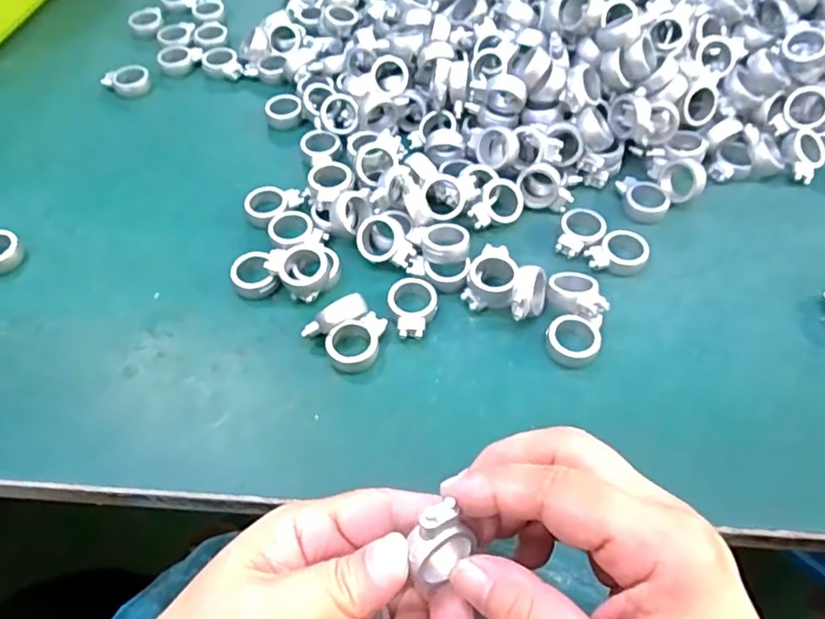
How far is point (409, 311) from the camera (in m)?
0.32
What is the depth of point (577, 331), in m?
0.30
